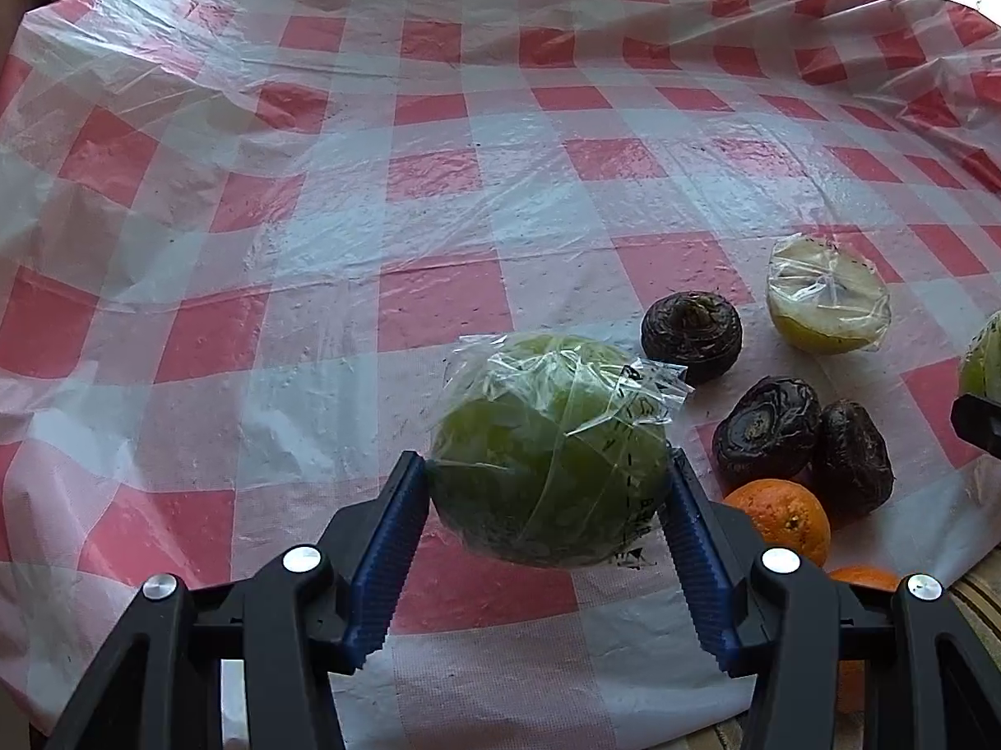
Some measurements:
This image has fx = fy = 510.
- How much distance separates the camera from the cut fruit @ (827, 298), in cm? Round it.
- I'd estimate 19 cm.
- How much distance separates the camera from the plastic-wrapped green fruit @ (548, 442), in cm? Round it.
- I'd estimate 10 cm.
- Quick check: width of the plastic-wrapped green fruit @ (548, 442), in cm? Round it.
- 5 cm
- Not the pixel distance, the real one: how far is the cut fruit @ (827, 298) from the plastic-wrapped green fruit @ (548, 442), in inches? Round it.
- ~6 in
